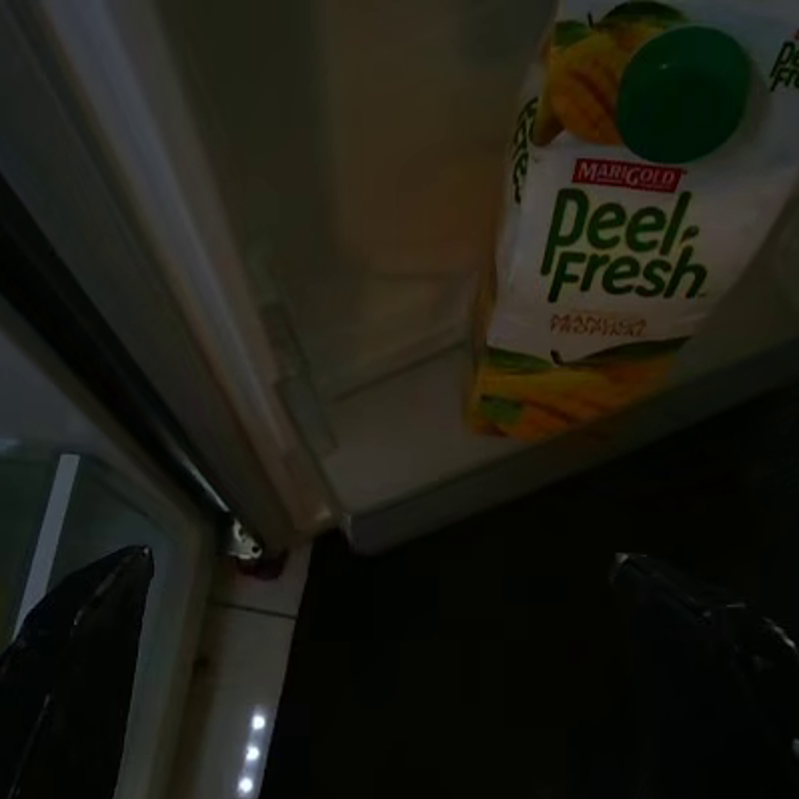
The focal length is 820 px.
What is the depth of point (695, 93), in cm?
16.0
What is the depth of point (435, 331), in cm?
37.7
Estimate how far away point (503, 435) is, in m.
0.344
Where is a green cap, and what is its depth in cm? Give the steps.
Pixel: (685, 81)
Edges: (619, 95), (747, 95)
Apparent span = 747 - 619 = 128 px
Real span ≈ 2.4 cm
Depth = focal length * real span / apparent span = 820 * 2.4 / 128 = 15.4 cm
